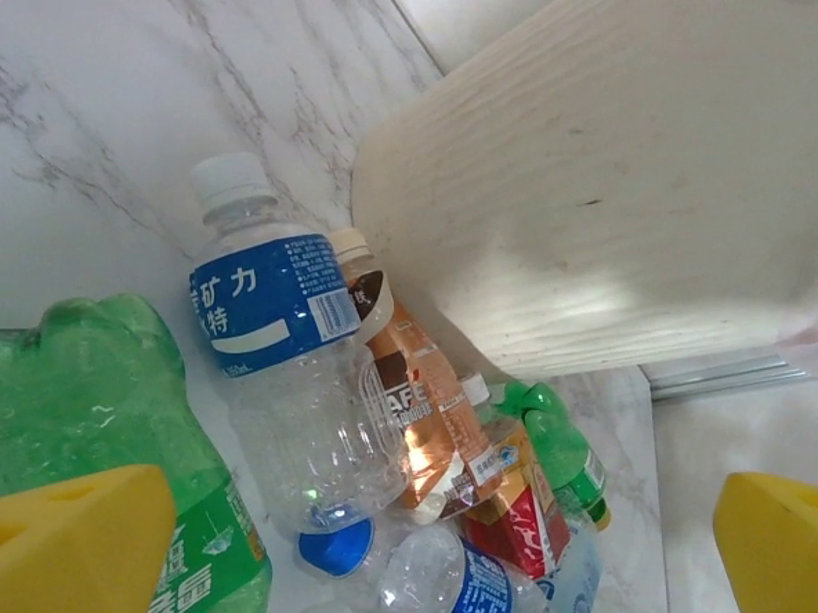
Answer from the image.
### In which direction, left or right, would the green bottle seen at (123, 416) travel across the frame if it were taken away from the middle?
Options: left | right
left

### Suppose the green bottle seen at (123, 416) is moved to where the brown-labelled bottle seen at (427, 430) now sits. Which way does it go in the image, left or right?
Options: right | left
right

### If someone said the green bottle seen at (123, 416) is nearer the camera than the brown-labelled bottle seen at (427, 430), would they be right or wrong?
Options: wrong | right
right

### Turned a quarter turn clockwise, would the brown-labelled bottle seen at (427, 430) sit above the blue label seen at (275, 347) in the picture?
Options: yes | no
no

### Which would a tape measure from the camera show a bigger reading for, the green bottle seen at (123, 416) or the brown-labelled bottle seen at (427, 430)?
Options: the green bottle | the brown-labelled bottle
the brown-labelled bottle

